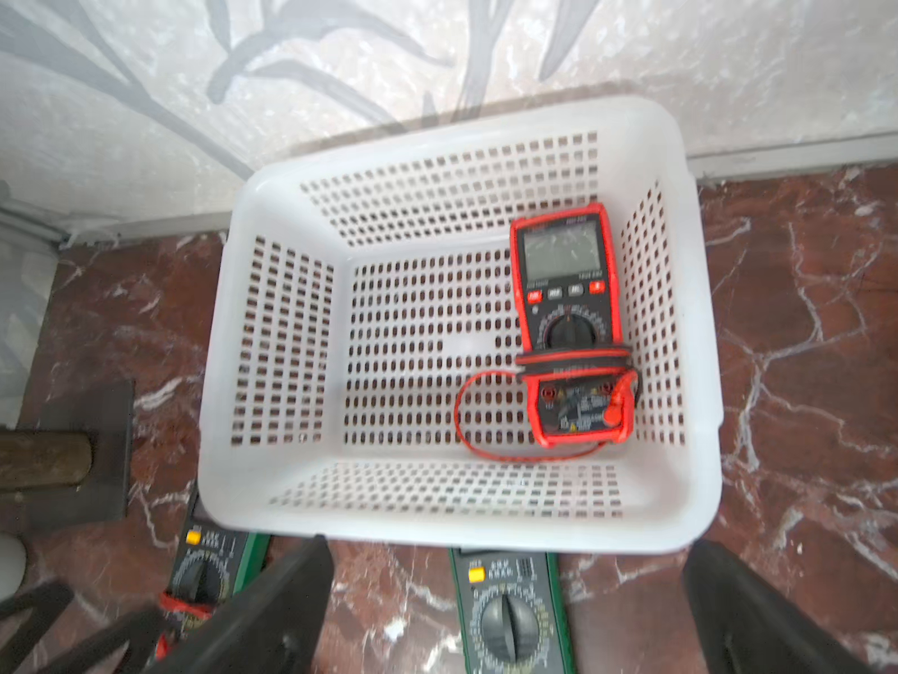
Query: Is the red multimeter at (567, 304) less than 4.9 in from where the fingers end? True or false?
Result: False.
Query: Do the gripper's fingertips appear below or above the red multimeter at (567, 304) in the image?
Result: Below.
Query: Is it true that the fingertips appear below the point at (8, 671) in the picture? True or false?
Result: False.
